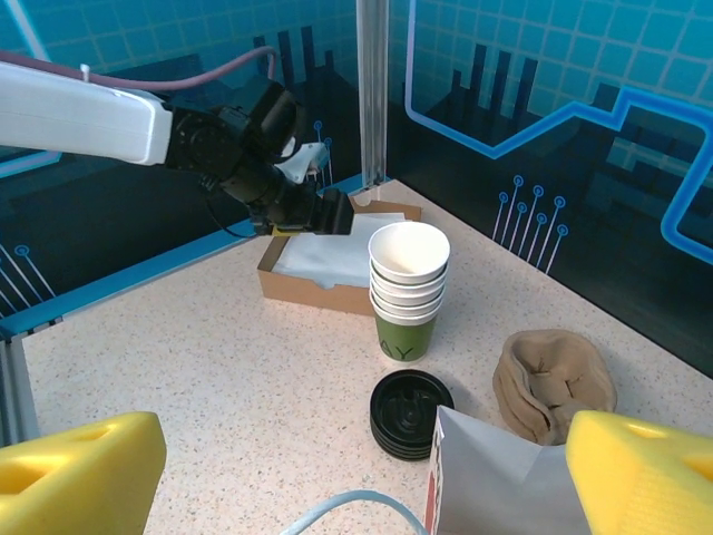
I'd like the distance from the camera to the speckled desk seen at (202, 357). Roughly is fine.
23 inches.

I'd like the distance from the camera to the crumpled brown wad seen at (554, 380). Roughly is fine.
19 inches.

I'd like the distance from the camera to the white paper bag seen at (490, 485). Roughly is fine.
10 inches.

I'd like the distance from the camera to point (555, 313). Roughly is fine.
25 inches.

